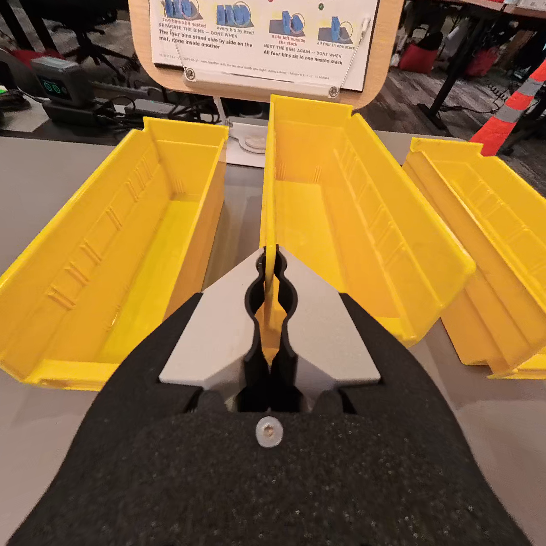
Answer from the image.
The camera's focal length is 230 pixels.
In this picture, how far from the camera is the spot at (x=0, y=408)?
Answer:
Somewhere near 0.19 m.
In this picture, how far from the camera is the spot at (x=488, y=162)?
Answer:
Somewhere near 0.31 m.
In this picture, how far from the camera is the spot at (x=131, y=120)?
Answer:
Somewhere near 0.44 m.
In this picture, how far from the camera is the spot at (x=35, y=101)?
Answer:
Somewhere near 0.50 m.
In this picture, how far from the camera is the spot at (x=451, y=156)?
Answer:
Somewhere near 0.33 m.
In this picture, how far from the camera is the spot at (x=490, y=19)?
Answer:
Somewhere near 1.67 m.
